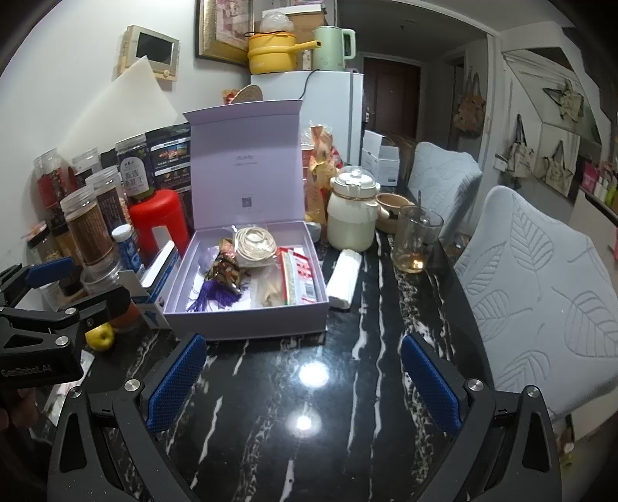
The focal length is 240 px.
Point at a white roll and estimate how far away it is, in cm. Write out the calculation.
Location: (344, 280)
Edge pixels: (330, 276), (357, 282)
Size in pixels = √((357 − 330)² + (282 − 276)²) = 28 px
Physical size ≈ 4.5 cm
Depth = focal length × physical size / size in pixels = 240 × 4.5 / 28 = 38.6 cm
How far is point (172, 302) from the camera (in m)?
0.303
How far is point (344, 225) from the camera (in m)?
0.429
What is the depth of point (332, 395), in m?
0.248
